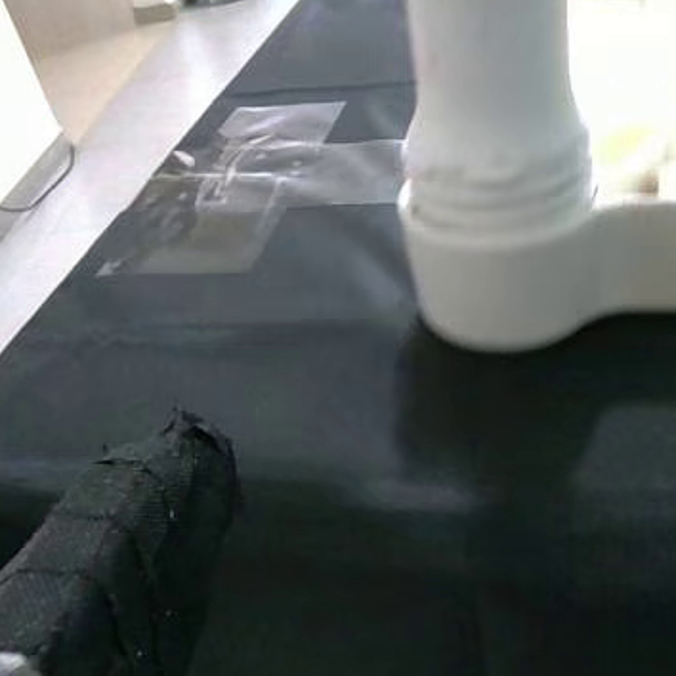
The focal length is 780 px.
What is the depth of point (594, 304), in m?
0.239
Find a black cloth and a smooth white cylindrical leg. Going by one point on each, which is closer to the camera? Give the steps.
Black cloth: at (485, 579), depth ≈ 19.2 cm
Smooth white cylindrical leg: at (497, 197), depth ≈ 21.2 cm
Depths: 19.2 < 21.2
Answer: black cloth
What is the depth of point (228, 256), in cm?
29.8
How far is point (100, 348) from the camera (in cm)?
25.7
